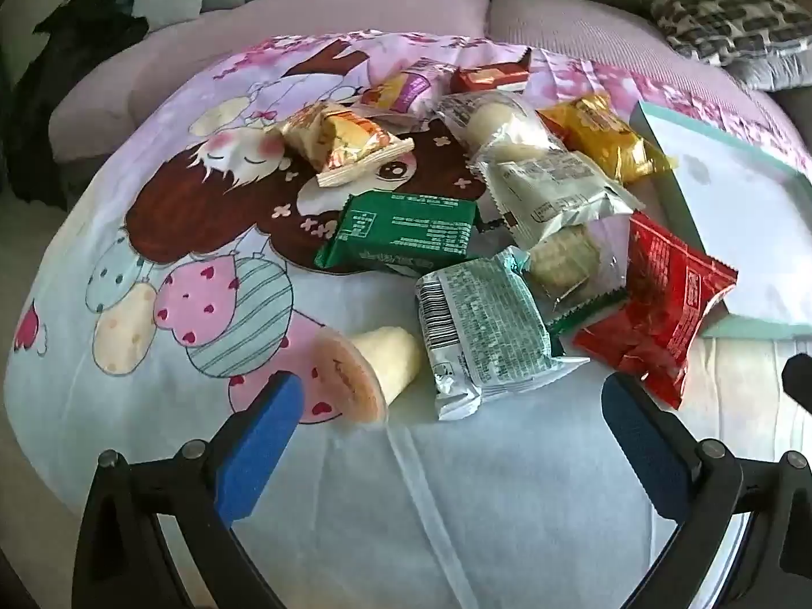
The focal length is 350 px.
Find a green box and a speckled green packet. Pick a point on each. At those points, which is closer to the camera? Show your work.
Green box: at (383, 229), depth ≈ 17.4 cm
Speckled green packet: at (485, 335), depth ≈ 14.4 cm
Compare the depths: 14.4 < 17.4
Closer: speckled green packet
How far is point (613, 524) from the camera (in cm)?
11.7
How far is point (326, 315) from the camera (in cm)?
17.1
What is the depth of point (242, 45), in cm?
43.7
